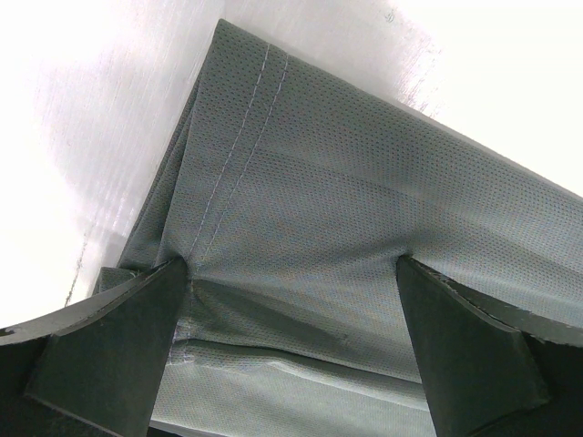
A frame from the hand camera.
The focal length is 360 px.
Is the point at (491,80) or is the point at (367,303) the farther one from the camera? point at (367,303)
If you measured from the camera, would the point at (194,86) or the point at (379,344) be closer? point at (194,86)
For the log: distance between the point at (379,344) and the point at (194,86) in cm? 14.0
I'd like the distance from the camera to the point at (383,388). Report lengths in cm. 17.6
